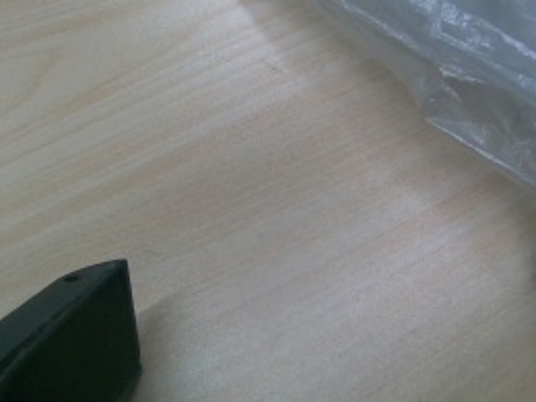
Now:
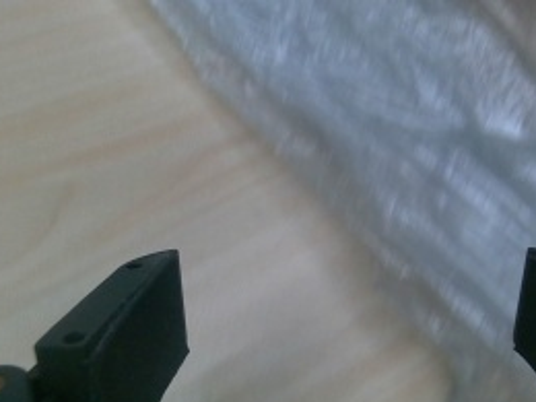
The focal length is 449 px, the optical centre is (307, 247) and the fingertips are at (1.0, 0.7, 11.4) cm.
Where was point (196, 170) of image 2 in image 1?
[199, 31]
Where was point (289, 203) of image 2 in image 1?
[309, 58]
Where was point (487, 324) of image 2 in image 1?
out of view
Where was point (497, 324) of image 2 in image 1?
out of view
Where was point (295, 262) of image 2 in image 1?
[318, 117]
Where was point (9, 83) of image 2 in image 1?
out of view
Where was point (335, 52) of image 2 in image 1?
out of view
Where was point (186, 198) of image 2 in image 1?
[186, 59]
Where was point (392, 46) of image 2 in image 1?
out of view
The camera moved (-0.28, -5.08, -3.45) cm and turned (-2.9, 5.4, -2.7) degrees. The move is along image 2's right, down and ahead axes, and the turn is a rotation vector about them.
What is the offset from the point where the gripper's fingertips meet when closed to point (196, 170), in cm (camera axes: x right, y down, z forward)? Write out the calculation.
Match in image 1: (199, 31)
Lens distortion: small
Without the rotation = (199, 31) rotated by (2.9, -5.4, 2.7) degrees = (161, -10)
Shift in y = -10 - 170 = -180 px
Pixels from centre = -10 - 247 = -257 px
Depth = (focal length * move down - pixels from centre * move ahead) / shift = (449 * (-5.08) - (-257) * (-3.45)) / (-180) = (-2280.92 - 886.65) / (-180) = -3167.57 / (-180) = 17.6 cm
Right of the camera = (x - centre x) * depth / focal length = (196 - 307) * 17.6 / 449 = -4.4 cm
Down from the camera = (y - centre y) * depth / focal length = (170 - 247) * 17.6 / 449 = -3.0 cm
From the fingertips = (right, down, depth) - fingertips = (-4.4, -3.0, 17.6) - (1.0, 0.7, 11.4) = (-5.4, -3.7, 6.2) cm
Is that point where the fingertips would close? no
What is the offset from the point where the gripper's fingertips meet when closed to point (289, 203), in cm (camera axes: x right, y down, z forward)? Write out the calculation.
Match in image 1: (309, 58)
Lens distortion: small
Without the rotation = (309, 58) rotated by (2.9, -5.4, 2.7) degrees = (276, 29)
Shift in y = 29 - 203 = -174 px
Pixels from centre = 29 - 247 = -218 px
Depth = (focal length * move down - pixels from centre * move ahead) / shift = (449 * (-5.08) - (-218) * (-3.45)) / (-174) = (-2280.92 - 752.1) / (-174) = -3033.02 / (-174) = 17.4 cm
Right of the camera = (x - centre x) * depth / focal length = (289 - 307) * 17.4 / 449 = -0.7 cm
Down from the camera = (y - centre y) * depth / focal length = (203 - 247) * 17.4 / 449 = -1.7 cm
From the fingertips = (right, down, depth) - fingertips = (-0.7, -1.7, 17.4) - (1.0, 0.7, 11.4) = (-1.7, -2.4, 6.0) cm
Is that point where the fingertips would close? no
